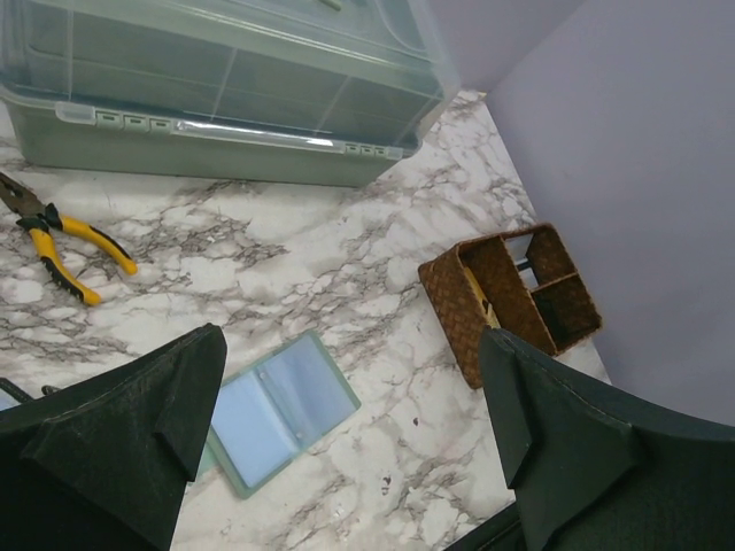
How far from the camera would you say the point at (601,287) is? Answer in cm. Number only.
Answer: 83.2
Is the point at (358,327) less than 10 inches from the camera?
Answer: no
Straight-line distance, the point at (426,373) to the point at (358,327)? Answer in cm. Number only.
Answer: 11.2
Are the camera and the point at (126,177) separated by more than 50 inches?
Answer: no
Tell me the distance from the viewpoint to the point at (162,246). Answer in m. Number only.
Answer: 0.461
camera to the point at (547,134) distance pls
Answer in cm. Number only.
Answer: 88.4
